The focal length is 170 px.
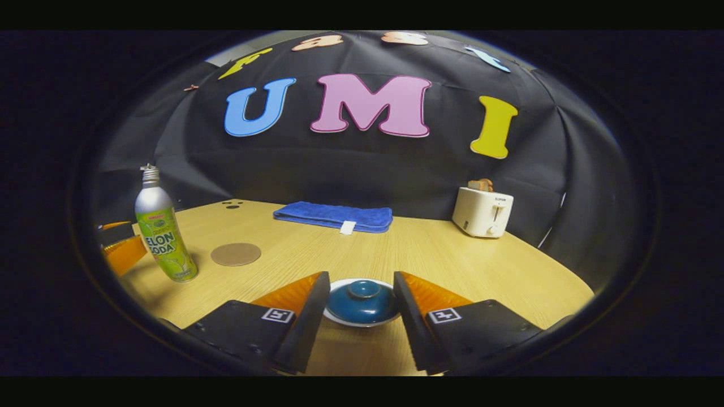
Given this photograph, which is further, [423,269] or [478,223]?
[478,223]

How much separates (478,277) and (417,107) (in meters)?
0.523

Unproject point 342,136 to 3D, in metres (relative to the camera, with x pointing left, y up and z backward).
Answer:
(0.060, 0.277, -0.461)

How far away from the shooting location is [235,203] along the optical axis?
1.713ft

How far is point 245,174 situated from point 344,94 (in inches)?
19.48

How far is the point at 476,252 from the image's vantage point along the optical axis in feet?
1.093

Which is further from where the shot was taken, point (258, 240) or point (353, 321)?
point (258, 240)

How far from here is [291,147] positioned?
0.483 meters

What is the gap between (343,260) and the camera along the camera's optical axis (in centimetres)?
28.4

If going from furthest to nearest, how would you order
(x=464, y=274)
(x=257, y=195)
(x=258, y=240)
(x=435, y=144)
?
(x=257, y=195), (x=435, y=144), (x=258, y=240), (x=464, y=274)

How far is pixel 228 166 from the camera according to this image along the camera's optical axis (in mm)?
471

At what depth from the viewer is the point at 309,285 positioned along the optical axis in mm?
119

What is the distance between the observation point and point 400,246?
1.198ft

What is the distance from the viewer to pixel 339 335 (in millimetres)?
125

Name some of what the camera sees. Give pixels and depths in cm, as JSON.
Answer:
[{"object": "folded blue towel", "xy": [334, 217], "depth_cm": 47.7}, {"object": "white toaster", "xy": [482, 212], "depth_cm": 37.2}]

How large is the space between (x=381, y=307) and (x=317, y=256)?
0.193 metres

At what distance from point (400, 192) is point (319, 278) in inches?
18.68

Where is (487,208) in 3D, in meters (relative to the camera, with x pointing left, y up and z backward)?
(-0.332, 0.025, -0.360)
